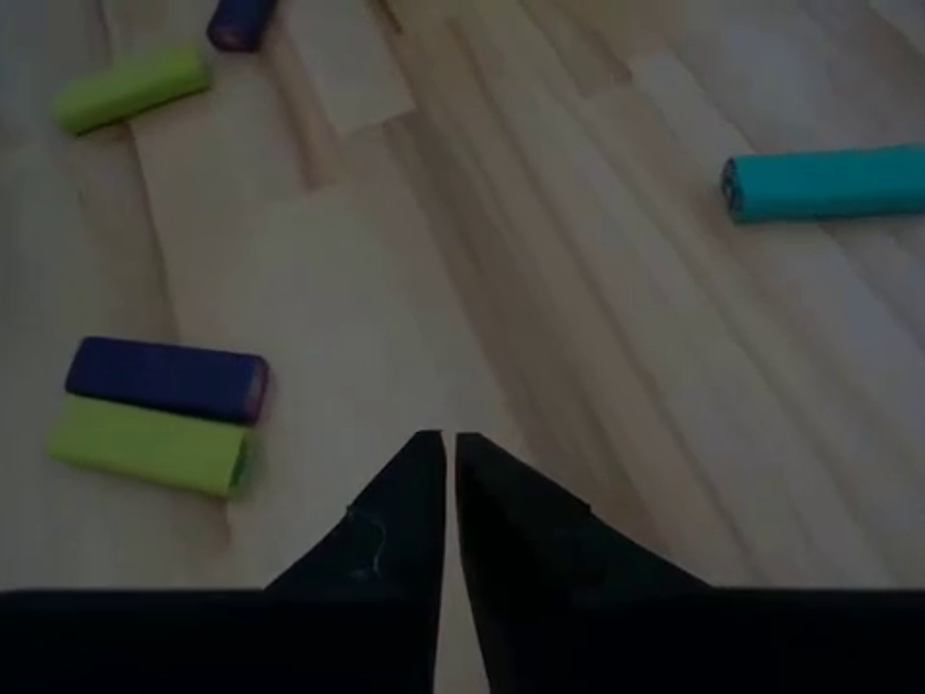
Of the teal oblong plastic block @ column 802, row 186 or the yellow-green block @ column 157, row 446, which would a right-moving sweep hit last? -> the teal oblong plastic block
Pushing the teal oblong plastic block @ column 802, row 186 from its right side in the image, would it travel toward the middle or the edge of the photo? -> the middle
